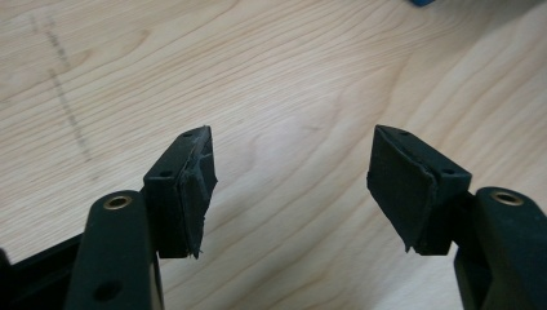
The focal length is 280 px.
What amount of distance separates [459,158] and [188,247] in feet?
0.443

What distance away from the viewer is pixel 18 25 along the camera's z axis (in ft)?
0.534

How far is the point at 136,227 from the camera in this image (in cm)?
6.2

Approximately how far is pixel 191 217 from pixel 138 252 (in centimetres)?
2.4

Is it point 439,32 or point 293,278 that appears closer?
point 293,278

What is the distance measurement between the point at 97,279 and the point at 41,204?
9.4cm

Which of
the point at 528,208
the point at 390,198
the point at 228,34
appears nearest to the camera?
the point at 528,208

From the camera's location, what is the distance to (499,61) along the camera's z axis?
175mm

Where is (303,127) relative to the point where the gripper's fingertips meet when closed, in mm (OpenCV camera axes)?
(11, -10, 35)

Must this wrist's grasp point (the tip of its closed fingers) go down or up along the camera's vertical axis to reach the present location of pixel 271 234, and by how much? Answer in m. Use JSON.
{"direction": "down", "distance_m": 0.038}

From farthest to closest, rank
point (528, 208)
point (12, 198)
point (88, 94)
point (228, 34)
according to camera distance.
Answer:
point (228, 34)
point (88, 94)
point (12, 198)
point (528, 208)

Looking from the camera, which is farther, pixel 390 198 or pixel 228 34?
pixel 228 34

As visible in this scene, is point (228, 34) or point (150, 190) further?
point (228, 34)

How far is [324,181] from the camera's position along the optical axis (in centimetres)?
13.0

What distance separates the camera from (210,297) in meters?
0.105

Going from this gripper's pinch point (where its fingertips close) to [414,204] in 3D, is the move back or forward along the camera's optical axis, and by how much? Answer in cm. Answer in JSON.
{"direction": "back", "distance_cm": 3.0}

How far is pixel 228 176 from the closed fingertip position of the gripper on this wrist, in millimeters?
35

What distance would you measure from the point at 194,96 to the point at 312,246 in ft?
0.312

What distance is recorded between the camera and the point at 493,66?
0.172 meters

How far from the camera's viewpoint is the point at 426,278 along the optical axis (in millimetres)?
113

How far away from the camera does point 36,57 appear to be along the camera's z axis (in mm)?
153

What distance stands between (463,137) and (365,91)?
56 mm

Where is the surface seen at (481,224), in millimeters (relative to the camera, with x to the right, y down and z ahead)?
(47, 15, 62)

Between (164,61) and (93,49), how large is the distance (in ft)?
0.136

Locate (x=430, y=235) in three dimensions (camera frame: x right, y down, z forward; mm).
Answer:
(42, 21, 74)

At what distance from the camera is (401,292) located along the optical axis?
11.0 cm

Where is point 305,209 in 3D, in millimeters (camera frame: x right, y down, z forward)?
(14, 24, 123)
